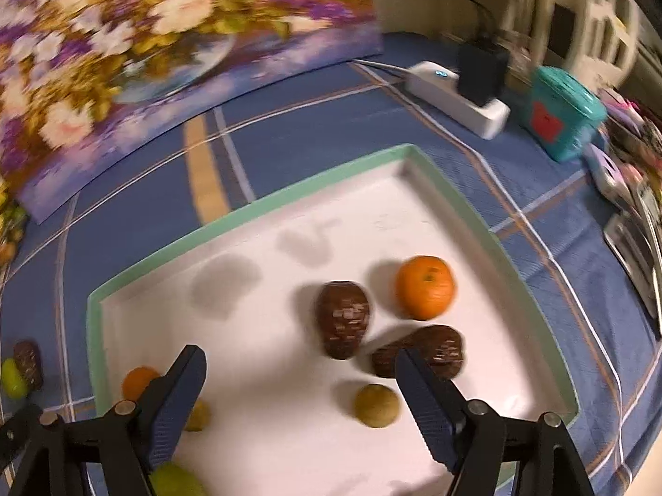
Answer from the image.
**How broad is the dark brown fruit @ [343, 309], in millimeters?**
30 mm, roughly.

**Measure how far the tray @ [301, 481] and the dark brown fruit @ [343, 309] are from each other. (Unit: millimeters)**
Roughly 112 mm in a straight line.

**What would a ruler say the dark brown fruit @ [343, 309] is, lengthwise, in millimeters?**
45 mm end to end.

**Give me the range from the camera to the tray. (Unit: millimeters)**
Looks like 145 mm.

